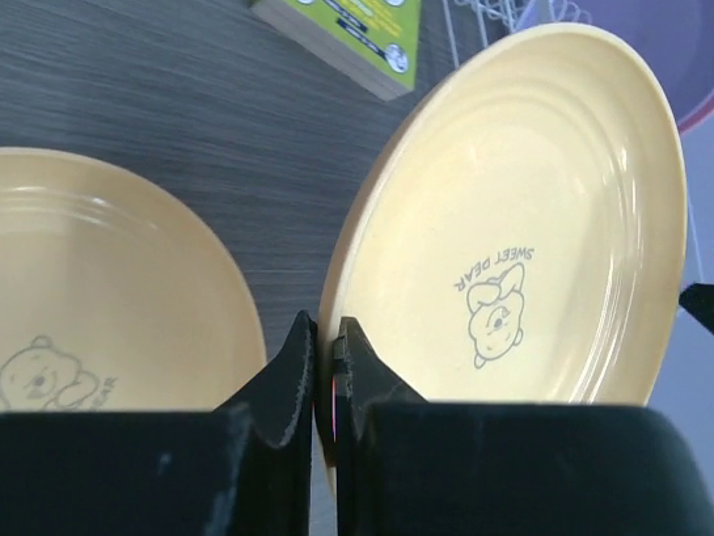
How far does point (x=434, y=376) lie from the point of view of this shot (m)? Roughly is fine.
0.18 m

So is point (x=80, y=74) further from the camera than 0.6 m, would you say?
No

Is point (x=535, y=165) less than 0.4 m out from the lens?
Yes

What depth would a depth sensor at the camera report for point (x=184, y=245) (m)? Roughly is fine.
0.25 m

